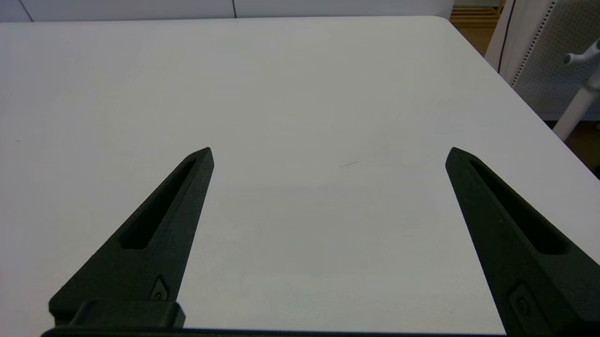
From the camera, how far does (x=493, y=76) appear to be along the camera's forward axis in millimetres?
444

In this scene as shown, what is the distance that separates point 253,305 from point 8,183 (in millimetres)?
303

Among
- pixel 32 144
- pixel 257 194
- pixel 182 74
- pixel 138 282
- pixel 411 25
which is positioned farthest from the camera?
pixel 411 25

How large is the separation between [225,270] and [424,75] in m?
0.39

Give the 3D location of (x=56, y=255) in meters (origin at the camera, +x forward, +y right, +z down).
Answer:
(0.269, -0.219, 0.077)

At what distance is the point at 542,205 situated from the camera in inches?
11.45

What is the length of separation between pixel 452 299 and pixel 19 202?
417mm

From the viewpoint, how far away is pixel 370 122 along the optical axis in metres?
0.38

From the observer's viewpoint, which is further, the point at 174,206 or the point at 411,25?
the point at 411,25

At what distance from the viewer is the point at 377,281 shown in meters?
0.25

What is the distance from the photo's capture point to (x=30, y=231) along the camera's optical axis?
11.18 inches

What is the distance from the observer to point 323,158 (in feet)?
1.11

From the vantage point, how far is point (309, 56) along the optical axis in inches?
19.31

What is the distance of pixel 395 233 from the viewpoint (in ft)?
0.91

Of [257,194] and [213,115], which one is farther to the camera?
[213,115]

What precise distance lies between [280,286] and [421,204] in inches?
6.17

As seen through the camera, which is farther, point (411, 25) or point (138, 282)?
point (411, 25)

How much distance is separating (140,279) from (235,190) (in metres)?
0.24

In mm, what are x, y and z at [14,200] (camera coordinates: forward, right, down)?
(308, -293, 31)

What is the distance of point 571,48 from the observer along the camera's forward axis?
3.275 ft

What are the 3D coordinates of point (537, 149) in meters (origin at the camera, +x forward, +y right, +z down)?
(0.340, 0.269, -0.024)

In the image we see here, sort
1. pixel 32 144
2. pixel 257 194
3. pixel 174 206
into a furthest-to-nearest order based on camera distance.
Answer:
pixel 32 144, pixel 257 194, pixel 174 206

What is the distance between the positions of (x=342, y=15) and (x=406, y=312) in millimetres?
548
